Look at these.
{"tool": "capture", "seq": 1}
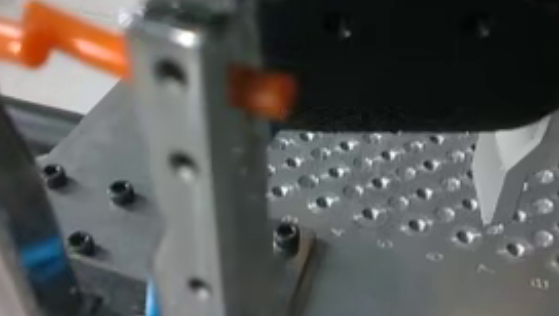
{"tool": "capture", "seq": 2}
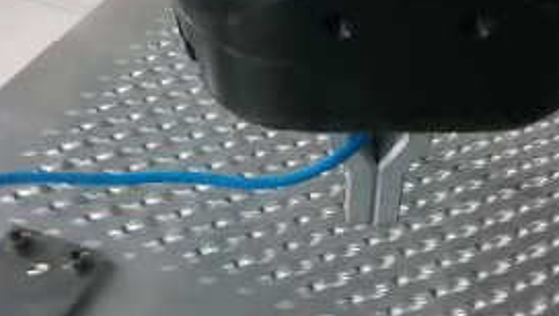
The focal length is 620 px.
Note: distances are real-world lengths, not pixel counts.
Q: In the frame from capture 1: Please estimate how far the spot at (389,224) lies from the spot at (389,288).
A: Close to 3.2 cm.
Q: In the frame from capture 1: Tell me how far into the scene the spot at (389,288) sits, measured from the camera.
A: 23.1 cm, roughly.
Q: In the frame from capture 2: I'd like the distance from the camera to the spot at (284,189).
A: Somewhere near 35.8 cm.
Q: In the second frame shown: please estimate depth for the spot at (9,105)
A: I'd estimate 38.6 cm.
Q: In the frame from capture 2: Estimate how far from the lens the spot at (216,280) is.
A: Estimated at 30.7 cm.
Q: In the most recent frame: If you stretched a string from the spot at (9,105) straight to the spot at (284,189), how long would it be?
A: roughly 17.2 cm
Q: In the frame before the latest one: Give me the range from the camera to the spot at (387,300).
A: I'd estimate 22.7 cm.
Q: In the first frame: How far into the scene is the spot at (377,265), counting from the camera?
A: About 23.9 cm.
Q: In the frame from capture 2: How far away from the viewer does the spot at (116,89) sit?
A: That's 40.9 cm.
